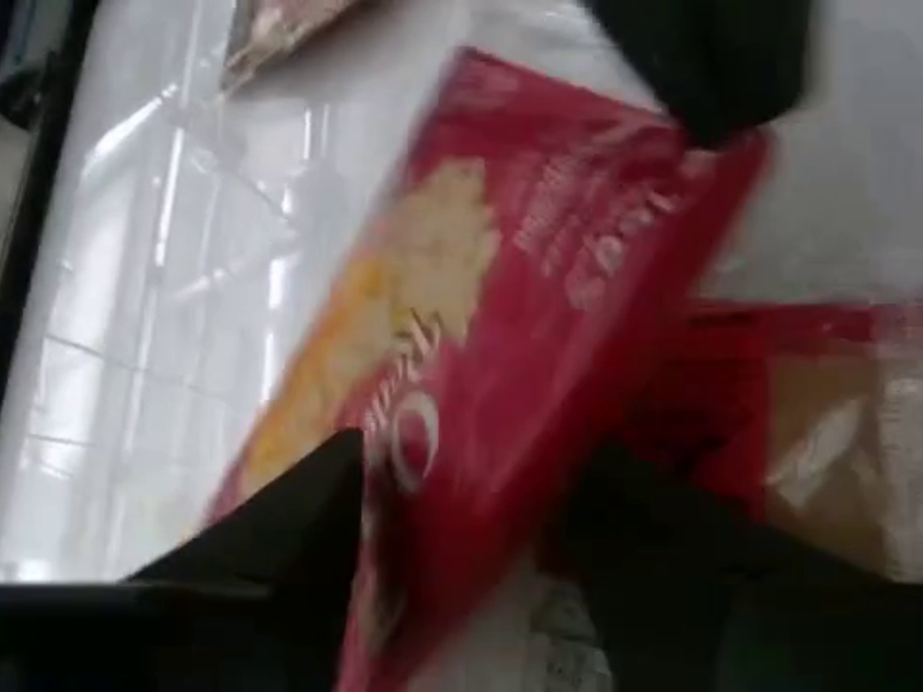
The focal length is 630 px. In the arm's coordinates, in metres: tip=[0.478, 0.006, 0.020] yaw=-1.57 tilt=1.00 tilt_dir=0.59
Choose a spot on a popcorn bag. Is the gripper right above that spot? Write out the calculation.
Popcorn bag: pixel (523, 327)
Where the gripper would land: (470, 460)
Offset right in the image ~ 0.025 m
Offset up in the image ~ 0.011 m
Image right, in the arm's axes = (cos(yaw), sin(yaw)) = (cos(-1.57), sin(-1.57)) = (0.001, -1.000)
Image up, in the arm's axes = (-sin(yaw), cos(yaw)) = (1.000, 0.001)
Move = offset right * image right + offset up * image up = 0.025 * (0.001, -1.000) + 0.011 * (1.000, 0.001) = (0.011, -0.025) m
Goal = tip + move = (0.478, 0.006) + (0.011, -0.025) = (0.489, -0.019) m
Distance to move = sqrt(0.011**2 + (-0.025)**2) = 0.027 m
Lined up (within 0.02 m)? 0.027 >= 0.02, so no
